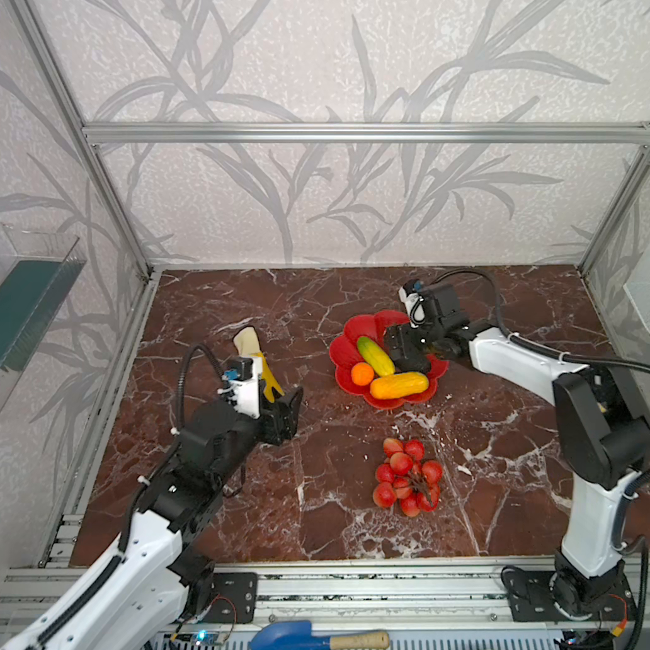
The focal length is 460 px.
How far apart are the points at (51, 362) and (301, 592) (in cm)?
63.4
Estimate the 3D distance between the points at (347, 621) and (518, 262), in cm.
93.3
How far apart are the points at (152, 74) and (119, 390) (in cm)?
65.6
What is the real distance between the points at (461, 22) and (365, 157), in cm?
31.7
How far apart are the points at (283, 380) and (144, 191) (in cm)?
55.2
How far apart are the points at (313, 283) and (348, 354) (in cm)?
25.5
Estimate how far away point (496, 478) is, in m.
0.89
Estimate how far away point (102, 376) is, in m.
1.07
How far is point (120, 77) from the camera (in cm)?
89.0
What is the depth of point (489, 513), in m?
0.85
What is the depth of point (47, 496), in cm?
89.0
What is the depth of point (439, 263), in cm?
126.3
